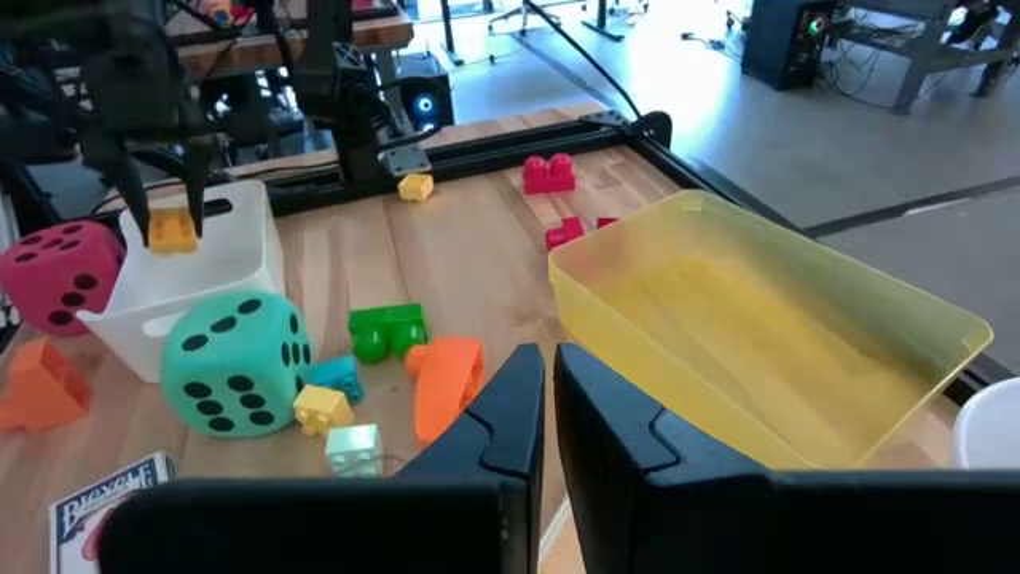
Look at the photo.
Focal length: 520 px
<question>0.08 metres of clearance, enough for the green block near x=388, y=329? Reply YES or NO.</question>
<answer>YES</answer>
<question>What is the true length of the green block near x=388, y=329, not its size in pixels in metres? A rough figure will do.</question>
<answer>0.06</answer>
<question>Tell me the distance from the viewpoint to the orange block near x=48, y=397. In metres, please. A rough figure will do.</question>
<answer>0.39</answer>
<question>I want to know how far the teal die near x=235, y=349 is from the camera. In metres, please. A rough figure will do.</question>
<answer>0.35</answer>
